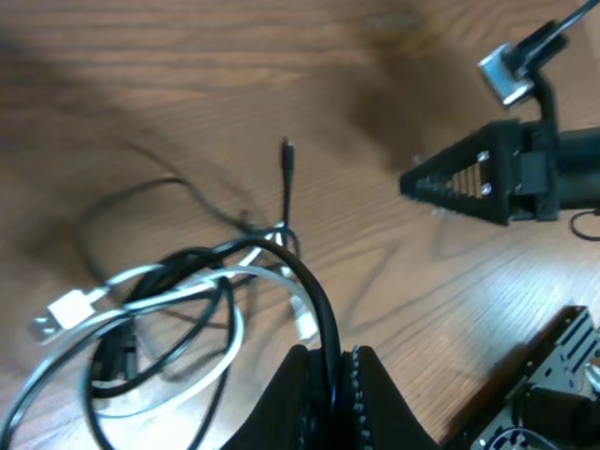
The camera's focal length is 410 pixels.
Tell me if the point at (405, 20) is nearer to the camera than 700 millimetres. yes
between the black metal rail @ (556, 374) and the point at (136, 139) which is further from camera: the black metal rail @ (556, 374)
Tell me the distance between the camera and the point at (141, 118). 303 millimetres
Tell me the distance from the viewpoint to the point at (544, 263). 529 millimetres
